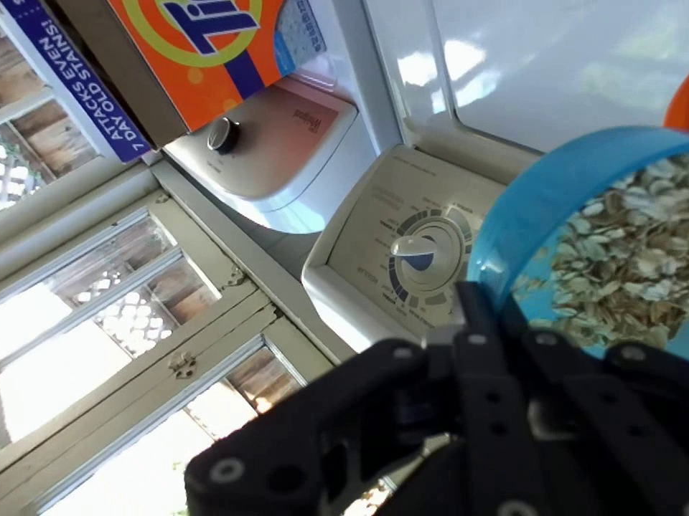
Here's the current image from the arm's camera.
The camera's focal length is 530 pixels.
The distance from the camera to the spot at pixel [415, 415] comes out to 12.2 cm.
The Euclidean distance from the spot at pixel [512, 284] to the spot at pixel [682, 22] measures 21.6 cm.
Along the camera's viewing axis, the spot at pixel [217, 143] is 74.2 cm out.
The spot at pixel [555, 62] appears at a camera distance of 34.4 cm.
